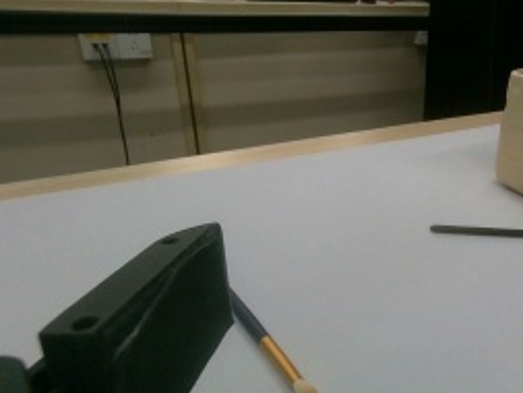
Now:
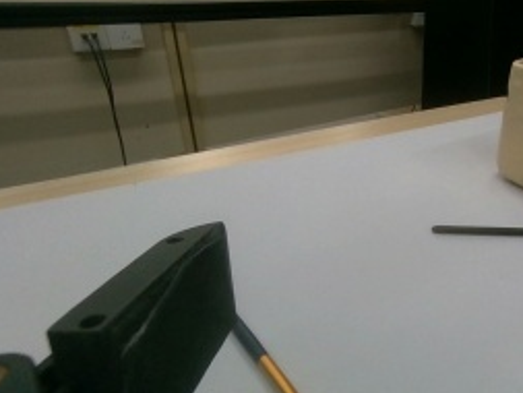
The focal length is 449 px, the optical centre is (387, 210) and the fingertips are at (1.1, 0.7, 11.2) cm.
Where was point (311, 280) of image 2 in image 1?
[311, 271]
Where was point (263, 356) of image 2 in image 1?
[265, 337]
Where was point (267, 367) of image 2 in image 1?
[269, 347]
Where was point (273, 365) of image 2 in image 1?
[274, 345]
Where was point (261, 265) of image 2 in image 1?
[262, 257]
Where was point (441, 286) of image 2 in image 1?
[438, 281]
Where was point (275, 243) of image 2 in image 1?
[276, 238]
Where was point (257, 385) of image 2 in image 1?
[258, 364]
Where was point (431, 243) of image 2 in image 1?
[429, 242]
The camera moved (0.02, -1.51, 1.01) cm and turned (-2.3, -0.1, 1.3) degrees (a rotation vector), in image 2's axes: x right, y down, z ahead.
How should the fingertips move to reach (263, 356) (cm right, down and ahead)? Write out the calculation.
Match in image 1: (265, 337)
Lens distortion: small
Without the rotation = (265, 337) rotated by (2.3, 0.1, -1.3) degrees = (270, 320)
Disparity in y = 320 − 356 = -36 px
Pixels from centre = 320 − 210 = 110 px
Depth = (focal length × move down − pixels from centre × move ahead) / disparity = (449 × (-1.51) − 110 × 1.01) / (-36) = (-677.99 − 111.1) / (-36) = -789.09 / (-36) = 21.9 cm
Right of the camera = (x − centre x) × depth / focal length = (263 − 387) × 21.9 / 449 = -6.0 cm
Down from the camera = (y − centre y) × depth / focal length = (356 − 210) × 21.9 / 449 = 7.1 cm
From the fingertips = (right, down, depth) − fingertips = (-6.0, 7.1, 21.9) − (1.1, 0.7, 11.2) = (-7.1, 6.4, 10.7) cm
Between the fingers? no
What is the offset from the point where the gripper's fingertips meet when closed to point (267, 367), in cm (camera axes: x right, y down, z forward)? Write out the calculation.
Match in image 1: (269, 347)
Lens distortion: small
Without the rotation = (269, 347) rotated by (2.3, 0.1, -1.3) degrees = (274, 330)
Disparity in y = 330 − 367 = -37 px
Pixels from centre = 330 − 210 = 120 px
Depth = (focal length × move down − pixels from centre × move ahead) / disparity = (449 × (-1.51) − 120 × 1.01) / (-37) = (-677.99 − 121.2) / (-37) = -799.19 / (-37) = 21.6 cm
Right of the camera = (x − centre x) × depth / focal length = (267 − 387) × 21.6 / 449 = -5.8 cm
Down from the camera = (y − centre y) × depth / focal length = (367 − 210) × 21.6 / 449 = 7.6 cm
From the fingertips = (right, down, depth) − fingertips = (-5.8, 7.6, 21.6) − (1.1, 0.7, 11.2) = (-6.9, 6.9, 10.4) cm
Between the fingers? no
